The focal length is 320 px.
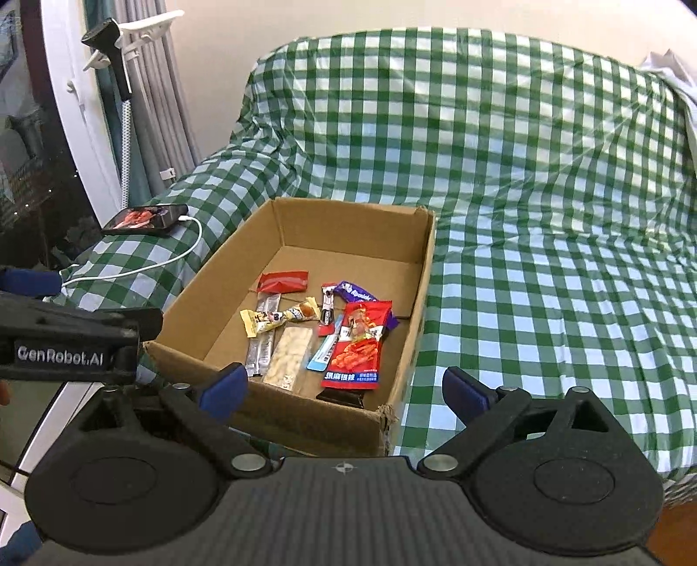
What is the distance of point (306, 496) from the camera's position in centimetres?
4.8

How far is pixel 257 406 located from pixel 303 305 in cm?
18.1

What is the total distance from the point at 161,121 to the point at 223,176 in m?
0.534

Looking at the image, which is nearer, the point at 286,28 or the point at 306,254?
the point at 306,254

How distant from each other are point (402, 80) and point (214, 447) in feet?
2.553

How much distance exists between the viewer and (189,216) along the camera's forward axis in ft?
1.486

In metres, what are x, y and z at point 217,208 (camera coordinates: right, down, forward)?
(-0.228, -0.148, 0.541)

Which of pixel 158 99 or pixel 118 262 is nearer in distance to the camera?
pixel 118 262

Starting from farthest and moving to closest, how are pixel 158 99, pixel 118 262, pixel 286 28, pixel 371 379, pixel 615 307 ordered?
pixel 158 99, pixel 286 28, pixel 615 307, pixel 118 262, pixel 371 379

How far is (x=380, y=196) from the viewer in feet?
2.448

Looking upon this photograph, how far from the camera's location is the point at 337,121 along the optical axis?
705 mm

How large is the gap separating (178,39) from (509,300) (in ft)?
4.091

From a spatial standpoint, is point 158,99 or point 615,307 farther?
point 158,99

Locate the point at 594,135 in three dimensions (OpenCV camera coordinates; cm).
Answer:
(59.1, -36.9, 53.5)

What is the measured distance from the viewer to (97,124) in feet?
2.445

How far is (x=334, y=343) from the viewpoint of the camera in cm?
41.3

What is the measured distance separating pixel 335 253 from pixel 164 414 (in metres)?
0.506

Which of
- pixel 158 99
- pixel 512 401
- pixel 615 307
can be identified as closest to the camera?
pixel 512 401

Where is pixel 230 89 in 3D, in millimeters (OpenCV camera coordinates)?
(-374, -659, 874)

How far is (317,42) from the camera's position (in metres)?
0.629

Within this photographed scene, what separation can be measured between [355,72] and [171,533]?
819mm

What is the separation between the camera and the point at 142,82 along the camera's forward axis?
0.630 m

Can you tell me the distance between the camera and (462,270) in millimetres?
547
